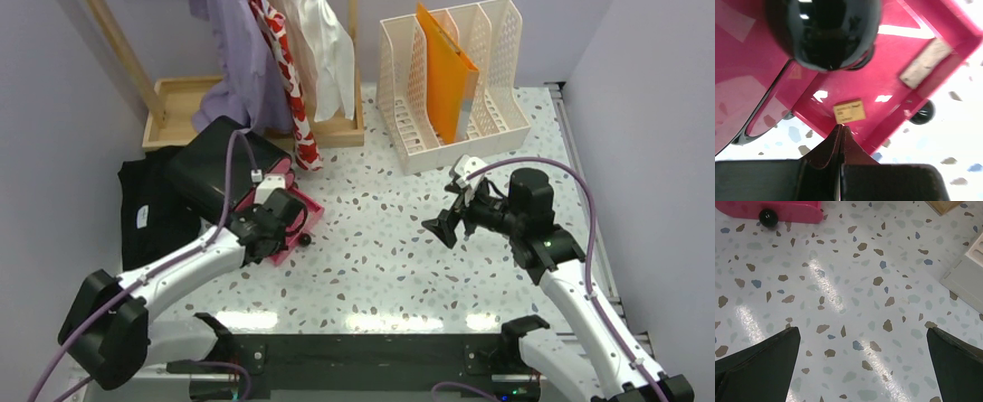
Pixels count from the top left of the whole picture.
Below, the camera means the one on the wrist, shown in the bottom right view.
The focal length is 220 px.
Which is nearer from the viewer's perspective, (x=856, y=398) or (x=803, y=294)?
(x=856, y=398)

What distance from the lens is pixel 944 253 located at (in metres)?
0.39

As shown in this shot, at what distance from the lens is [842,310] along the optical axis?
0.35 m

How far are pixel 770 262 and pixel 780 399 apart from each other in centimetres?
30.4

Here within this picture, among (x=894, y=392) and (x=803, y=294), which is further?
(x=803, y=294)

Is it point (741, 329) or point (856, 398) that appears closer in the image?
point (856, 398)

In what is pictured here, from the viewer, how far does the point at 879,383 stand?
0.32 meters

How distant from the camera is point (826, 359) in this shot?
1.076 feet

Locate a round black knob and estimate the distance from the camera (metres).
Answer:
(767, 216), 0.373 metres

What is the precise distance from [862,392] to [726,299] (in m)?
0.25

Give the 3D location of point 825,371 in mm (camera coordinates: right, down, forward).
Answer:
(-34, 101, 322)

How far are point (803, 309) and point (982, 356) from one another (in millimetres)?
295

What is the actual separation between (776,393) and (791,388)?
0.22 m

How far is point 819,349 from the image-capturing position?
0.33 meters

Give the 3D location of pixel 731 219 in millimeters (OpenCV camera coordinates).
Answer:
(-208, -146, 411)

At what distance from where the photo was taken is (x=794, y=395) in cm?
31.1

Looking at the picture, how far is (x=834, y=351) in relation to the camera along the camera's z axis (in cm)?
33.2

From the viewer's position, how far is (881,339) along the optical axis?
0.34 meters
